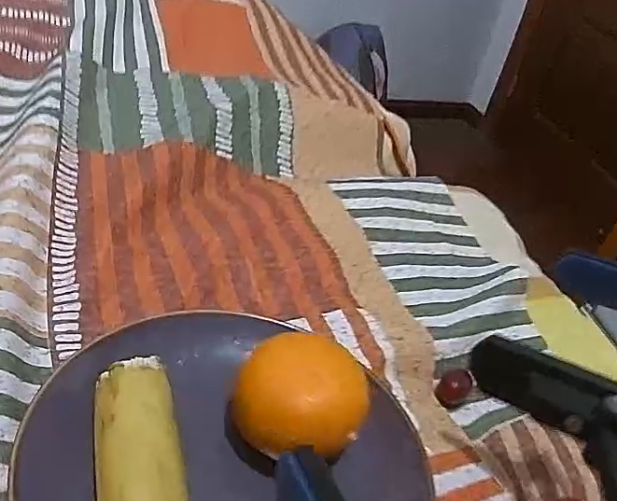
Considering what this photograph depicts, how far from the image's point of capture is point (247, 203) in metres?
0.420

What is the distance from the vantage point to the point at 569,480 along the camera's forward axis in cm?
31.5

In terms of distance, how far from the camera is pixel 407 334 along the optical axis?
354 mm

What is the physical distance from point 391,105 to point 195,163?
1.808m

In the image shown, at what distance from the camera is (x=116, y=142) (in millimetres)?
430

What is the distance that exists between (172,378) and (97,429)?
58 mm

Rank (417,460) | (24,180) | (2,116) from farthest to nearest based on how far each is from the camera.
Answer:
(2,116) > (24,180) > (417,460)

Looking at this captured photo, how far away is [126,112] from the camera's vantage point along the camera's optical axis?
18.10 inches

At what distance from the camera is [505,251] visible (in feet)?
1.672

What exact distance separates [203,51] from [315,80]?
13.0cm

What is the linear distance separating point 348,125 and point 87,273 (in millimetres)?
358

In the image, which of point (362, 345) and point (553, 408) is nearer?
point (553, 408)

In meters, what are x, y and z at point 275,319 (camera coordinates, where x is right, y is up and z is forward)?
(-0.019, -0.041, 0.342)

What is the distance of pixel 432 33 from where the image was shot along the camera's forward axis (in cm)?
200.2

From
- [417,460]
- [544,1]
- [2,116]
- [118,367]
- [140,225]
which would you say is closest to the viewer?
[118,367]

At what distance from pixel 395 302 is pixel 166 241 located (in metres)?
0.157

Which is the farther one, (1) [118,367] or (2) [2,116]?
(2) [2,116]

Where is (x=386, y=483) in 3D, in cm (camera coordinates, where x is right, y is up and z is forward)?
(4.4, -11.2, 26.7)

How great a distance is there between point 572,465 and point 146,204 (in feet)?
1.089

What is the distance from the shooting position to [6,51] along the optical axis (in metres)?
0.457

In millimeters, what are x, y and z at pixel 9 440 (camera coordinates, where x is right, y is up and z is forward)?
(-129, -84, 217)

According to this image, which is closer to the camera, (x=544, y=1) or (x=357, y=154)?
(x=357, y=154)

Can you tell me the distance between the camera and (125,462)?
21.0 cm
